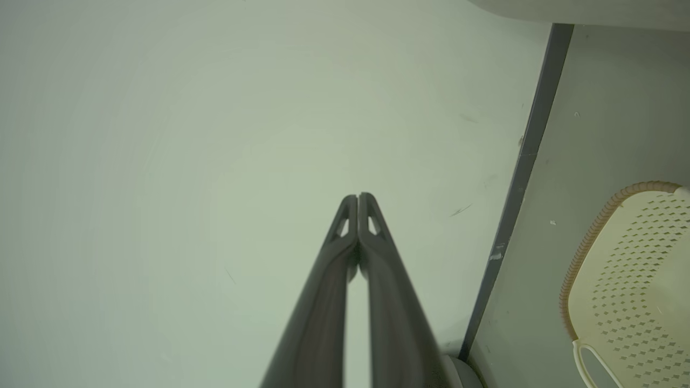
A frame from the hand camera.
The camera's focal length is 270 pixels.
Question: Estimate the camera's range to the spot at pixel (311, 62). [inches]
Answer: approx. 18.1 in

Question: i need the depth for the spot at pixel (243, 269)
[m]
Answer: approx. 0.719 m

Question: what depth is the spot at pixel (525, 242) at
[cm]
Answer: approx. 69.4 cm

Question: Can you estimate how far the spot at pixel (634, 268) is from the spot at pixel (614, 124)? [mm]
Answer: approx. 230 mm

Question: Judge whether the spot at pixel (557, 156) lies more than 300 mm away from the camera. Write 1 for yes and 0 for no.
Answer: 1

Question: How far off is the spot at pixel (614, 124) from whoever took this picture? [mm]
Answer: approx. 421 mm

